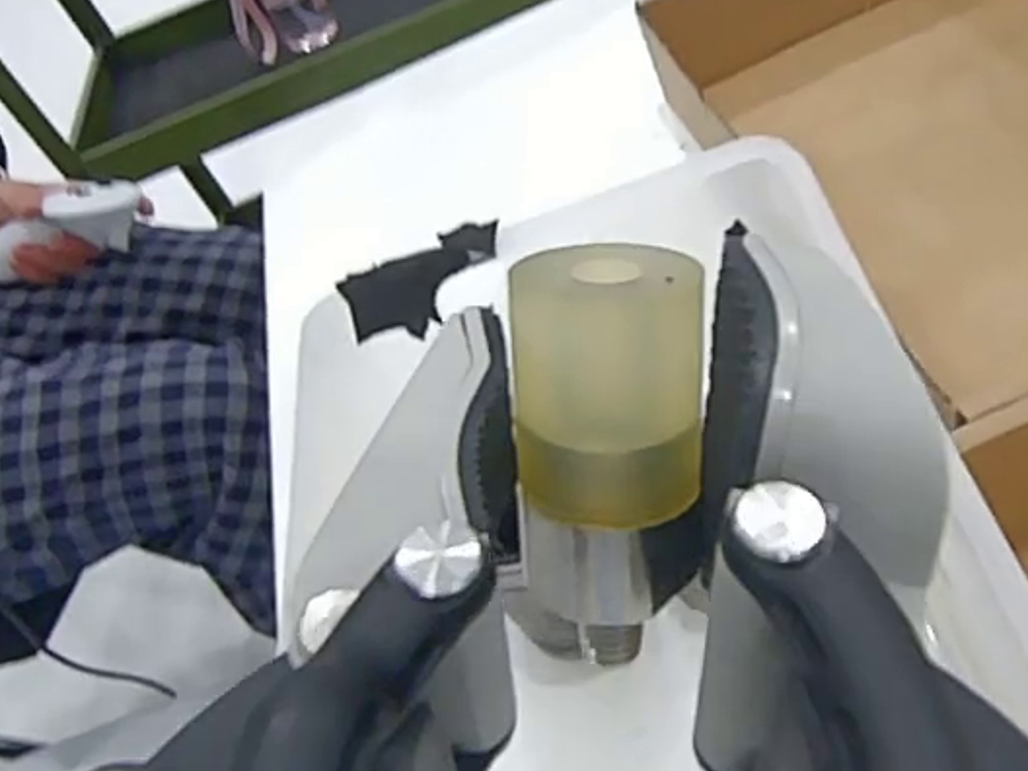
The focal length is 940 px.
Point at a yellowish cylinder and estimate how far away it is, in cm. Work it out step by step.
Position in the image: (602, 320)
Edge pixels: (513, 387), (701, 387)
Size in the image = 701 - 513 = 188 px
Physical size ≈ 2.2 cm
Depth = focal length · physical size / size in the image = 940 · 2.2 / 188 = 11.0 cm
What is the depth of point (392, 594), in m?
0.085
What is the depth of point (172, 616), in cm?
103.3
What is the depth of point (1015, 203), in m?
0.409
